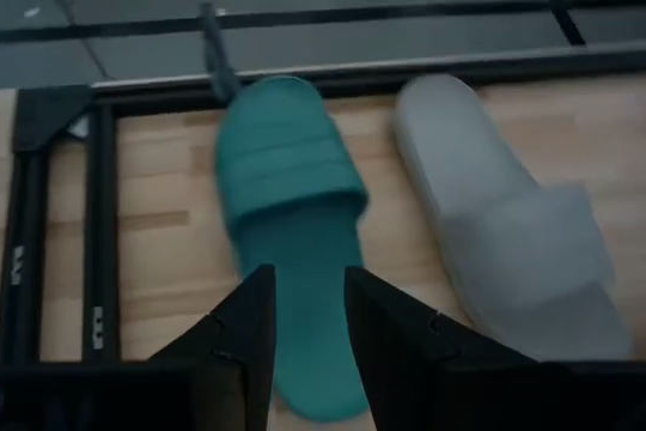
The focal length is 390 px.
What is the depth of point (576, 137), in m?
0.369
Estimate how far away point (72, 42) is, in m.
1.417
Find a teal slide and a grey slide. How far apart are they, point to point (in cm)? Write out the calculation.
Teal slide: at (290, 184), depth ≈ 25.6 cm
Grey slide: at (526, 261), depth ≈ 25.8 cm
Difference across the image ≈ 16.7 cm
Depth difference = 25.8 − 25.6 = 0.2 cm
Straight-line distance = √(difference across the image² + depth difference²) = √(16.7² + 0.2²) = 16.7 cm
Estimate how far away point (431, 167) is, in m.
0.316
